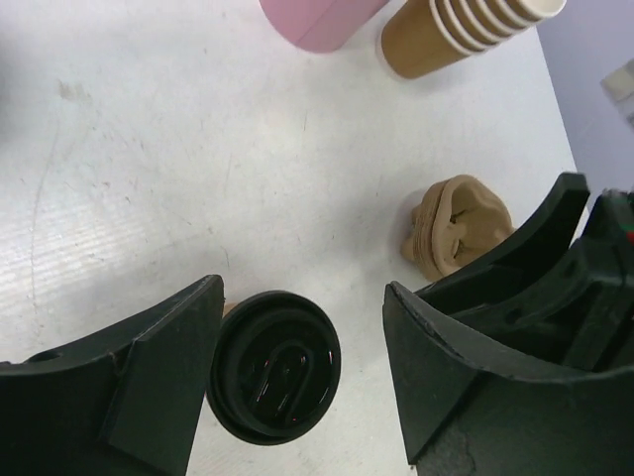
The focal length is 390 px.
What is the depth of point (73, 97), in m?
0.270
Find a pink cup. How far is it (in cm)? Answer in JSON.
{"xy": [318, 25], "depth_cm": 33.4}
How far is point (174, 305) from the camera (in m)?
0.109
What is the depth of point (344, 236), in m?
0.375
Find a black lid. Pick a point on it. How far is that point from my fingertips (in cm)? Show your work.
Where the fingertips would meet: pixel (301, 287), depth ≈ 14.9 cm
Black lid: pixel (275, 367), depth ≈ 22.1 cm
Ahead = object depth - fingertip depth = 22.1 - 14.9 = 7.2 cm
Right of the fingertips ≈ -1.7 cm
Down from the fingertips ≈ 5.4 cm
Total distance = sqrt(ahead^2 + right^2 + down^2) = sqrt(7.2^2 + (-1.7)^2 + 5.4^2) = 9.2 cm
